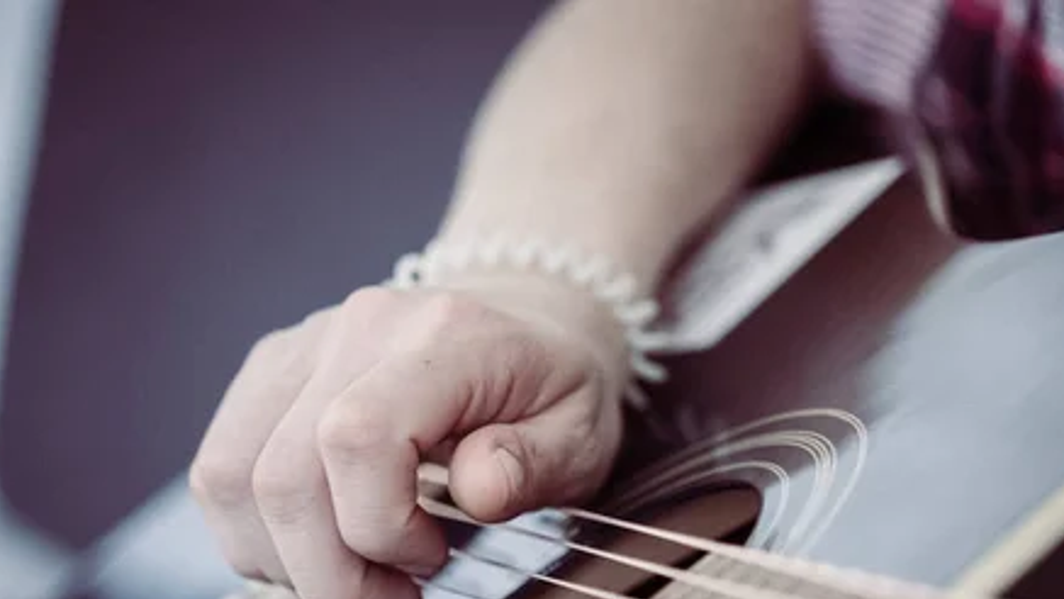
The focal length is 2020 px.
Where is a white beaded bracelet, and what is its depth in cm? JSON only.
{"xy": [561, 269], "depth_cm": 50.9}
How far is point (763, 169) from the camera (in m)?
0.58
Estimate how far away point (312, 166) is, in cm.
67.1
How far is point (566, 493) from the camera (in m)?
0.46
